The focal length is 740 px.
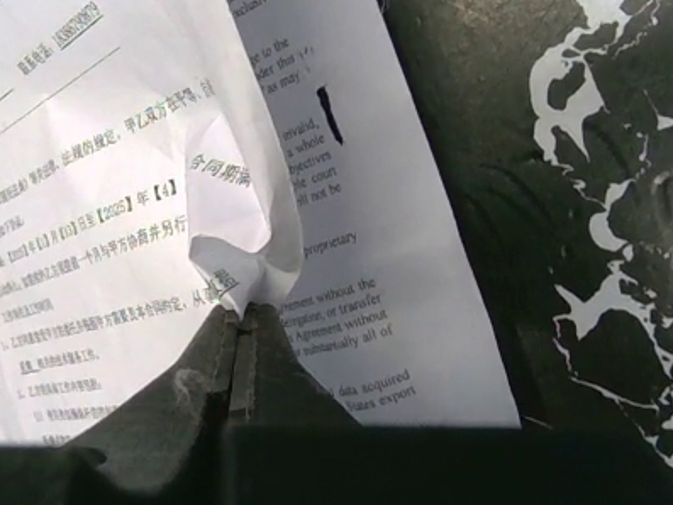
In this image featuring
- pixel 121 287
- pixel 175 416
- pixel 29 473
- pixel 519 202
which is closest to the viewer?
pixel 29 473

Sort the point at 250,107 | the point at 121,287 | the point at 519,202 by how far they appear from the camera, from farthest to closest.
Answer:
the point at 519,202 > the point at 121,287 > the point at 250,107

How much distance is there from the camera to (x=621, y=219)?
7.05 inches

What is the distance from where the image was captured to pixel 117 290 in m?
0.166

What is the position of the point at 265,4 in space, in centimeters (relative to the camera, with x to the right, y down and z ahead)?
(-1.9, -6.5, 18.8)

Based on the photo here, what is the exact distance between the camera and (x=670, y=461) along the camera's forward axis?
0.191 m

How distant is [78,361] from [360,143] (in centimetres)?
9.2

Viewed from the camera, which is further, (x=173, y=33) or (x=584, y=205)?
(x=584, y=205)

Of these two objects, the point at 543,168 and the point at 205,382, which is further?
the point at 543,168

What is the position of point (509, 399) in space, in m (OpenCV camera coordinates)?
(0.044, 0.038, 0.195)

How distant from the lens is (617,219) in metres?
0.179

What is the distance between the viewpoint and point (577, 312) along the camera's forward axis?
7.41 inches

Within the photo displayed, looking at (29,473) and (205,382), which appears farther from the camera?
(205,382)

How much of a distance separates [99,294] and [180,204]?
0.042 meters

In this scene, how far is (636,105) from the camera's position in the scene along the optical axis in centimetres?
17.1

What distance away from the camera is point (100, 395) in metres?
0.185

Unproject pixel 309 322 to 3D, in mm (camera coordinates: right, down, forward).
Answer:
(-8, 20, 208)

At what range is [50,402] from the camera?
0.664ft

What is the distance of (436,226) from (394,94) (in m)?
0.035

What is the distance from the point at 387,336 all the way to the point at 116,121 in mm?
92

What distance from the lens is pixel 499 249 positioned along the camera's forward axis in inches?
7.51

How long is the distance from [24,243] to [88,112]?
1.99 inches

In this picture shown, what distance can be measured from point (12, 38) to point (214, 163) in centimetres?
6.1
